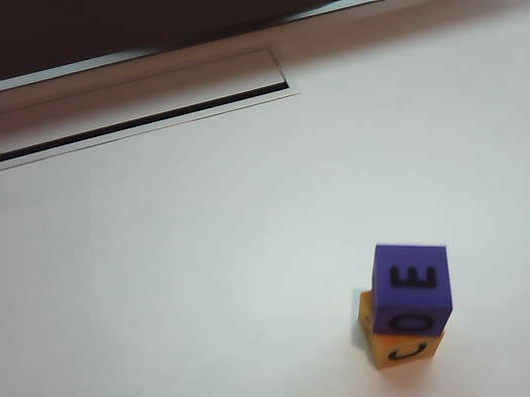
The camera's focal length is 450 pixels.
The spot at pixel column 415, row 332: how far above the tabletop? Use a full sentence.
Relative to the tabletop, the height of the spot at pixel column 415, row 332 is 60mm.

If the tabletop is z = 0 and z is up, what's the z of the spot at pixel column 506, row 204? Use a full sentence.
The spot at pixel column 506, row 204 is 0mm above the tabletop.

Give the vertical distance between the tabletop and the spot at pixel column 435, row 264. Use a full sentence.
Relative to the tabletop, the height of the spot at pixel column 435, row 264 is 102mm.

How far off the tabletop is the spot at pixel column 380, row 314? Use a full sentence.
The spot at pixel column 380, row 314 is 88mm above the tabletop.

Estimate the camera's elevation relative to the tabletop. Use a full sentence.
The camera is 382mm above the tabletop.

